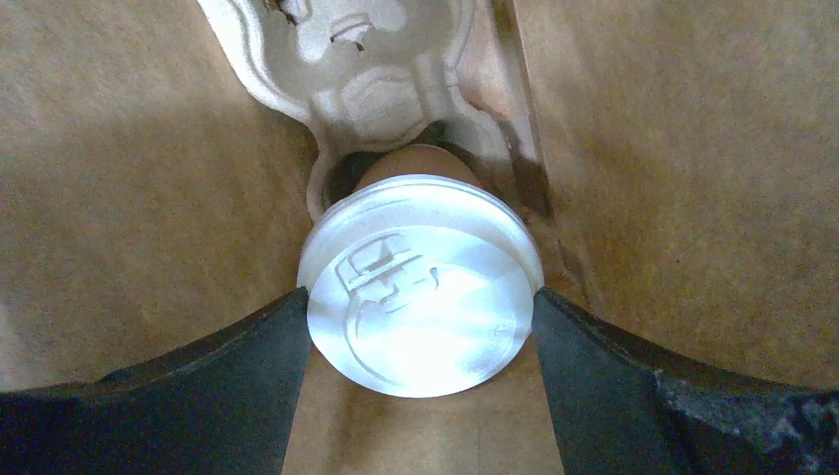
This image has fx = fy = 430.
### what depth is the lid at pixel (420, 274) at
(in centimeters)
Depth: 13 cm.

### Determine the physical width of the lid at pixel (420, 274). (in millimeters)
Something like 76 mm.

